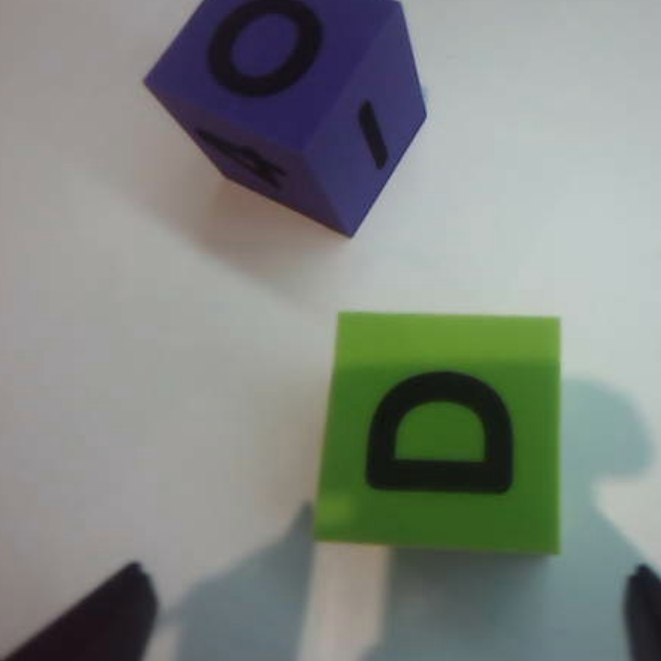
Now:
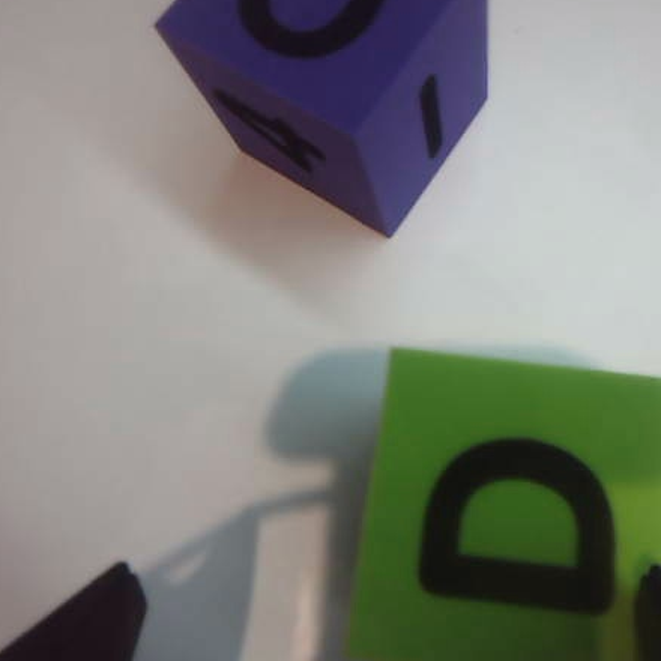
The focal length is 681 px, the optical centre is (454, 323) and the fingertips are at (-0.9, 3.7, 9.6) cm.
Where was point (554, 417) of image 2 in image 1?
[464, 353]
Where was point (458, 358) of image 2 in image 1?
[390, 315]
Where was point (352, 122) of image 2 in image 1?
[300, 143]
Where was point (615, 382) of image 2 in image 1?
[510, 323]
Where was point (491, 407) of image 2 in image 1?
[416, 350]
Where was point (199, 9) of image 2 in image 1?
[177, 66]
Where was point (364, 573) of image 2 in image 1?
[325, 480]
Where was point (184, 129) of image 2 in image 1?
[173, 162]
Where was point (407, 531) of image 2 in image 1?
[356, 446]
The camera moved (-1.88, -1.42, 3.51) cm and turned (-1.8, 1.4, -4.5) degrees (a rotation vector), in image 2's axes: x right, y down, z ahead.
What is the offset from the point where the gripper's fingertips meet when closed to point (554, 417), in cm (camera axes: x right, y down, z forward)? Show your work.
Match in image 1: (464, 353)
Lens distortion: small
Corrected for the turn = (464, 353) rotated by (1.8, -1.4, 4.5) degrees = (446, 332)
Parallax in x = 446 − 554 = -108 px
Pixels from centre = 446 − 454 = -8 px
Depth = (focal length × move right − pixels from centre × move ahead) / parallax = (681 × (-1.88) − (-8) × 3.51) / (-108) = (-1280.28 − (-28.08)) / (-108) = -1252.2 / (-108) = 11.6 cm
Right of the camera = (x − centre x) × depth / focal length = (554 − 454) × 11.6 / 681 = 1.7 cm
Down from the camera = (y − centre y) × depth / focal length = (417 − 323) × 11.6 / 681 = 1.6 cm
Offset = (right, down, depth) − fingertips = (1.7, 1.6, 11.6) − (-0.9, 3.7, 9.6) = (2.6, -2.1, 2.0) cm
Between the fingers? no
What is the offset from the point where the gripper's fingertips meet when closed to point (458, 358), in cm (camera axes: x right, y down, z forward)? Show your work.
Match in image 1: (390, 315)
Lens distortion: small
Corrected for the turn = (390, 315) rotated by (1.8, -1.4, 4.5) degrees = (375, 288)
Parallax in x = 375 − 458 = -83 px
Pixels from centre = 375 − 454 = -79 px
Depth = (focal length × move right − pixels from centre × move ahead) / parallax = (681 × (-1.88) − (-79) × 3.51) / (-83) = (-1280.28 − (-277.29)) / (-83) = -1002.99 / (-83) = 12.1 cm
Right of the camera = (x − centre x) × depth / focal length = (458 − 454) × 12.1 / 681 = 0.1 cm
Down from the camera = (y − centre y) × depth / focal length = (358 − 323) × 12.1 / 681 = 0.6 cm
Offset = (right, down, depth) − fingertips = (0.1, 0.6, 12.1) − (-0.9, 3.7, 9.6) = (1.0, -3.1, 2.5) cm
Between the fingers? no
